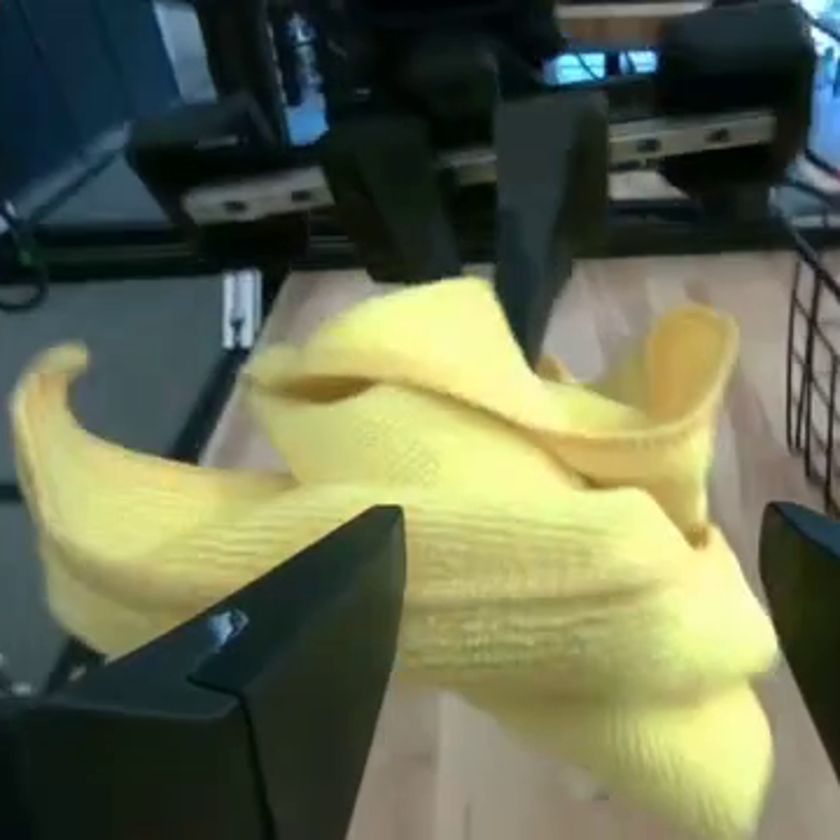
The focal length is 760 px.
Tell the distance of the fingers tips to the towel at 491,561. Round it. Around 2 cm to the towel at 491,561.
